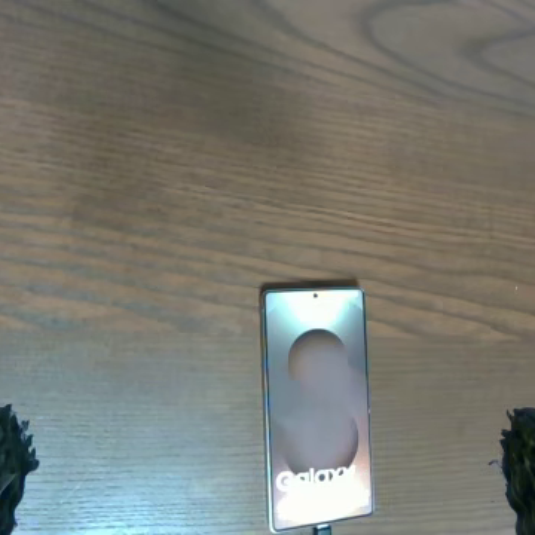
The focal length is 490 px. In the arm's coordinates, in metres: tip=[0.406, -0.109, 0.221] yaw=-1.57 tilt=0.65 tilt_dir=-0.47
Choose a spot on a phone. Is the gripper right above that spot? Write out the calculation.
Phone: at (320, 485)
Where the gripper would land: (138, 358)
Error right in the image ≈ 0.124 m
Error up in the image ≈ -0.086 m
Image right, in the arm's axes = (cos(yaw), sin(yaw)) = (cos(-1.57), sin(-1.57)) = (0.001, -1.000)
Image up, in the arm's axes = (-sin(yaw), cos(yaw)) = (1.000, 0.001)
Move = error right × image right + error up × image up = 0.124 × (0.001, -1.000) + (-0.086) × (1.000, 0.001) = (-0.086, -0.124) m
Goal = tip + move = (0.406, -0.109) + (-0.086, -0.124) = (0.320, -0.233) m
Distance to move = √((-0.086)² + (-0.124)²) = 0.151 m
Lined up (within 0.02 m)? 0.151 ≥ 0.02, so no
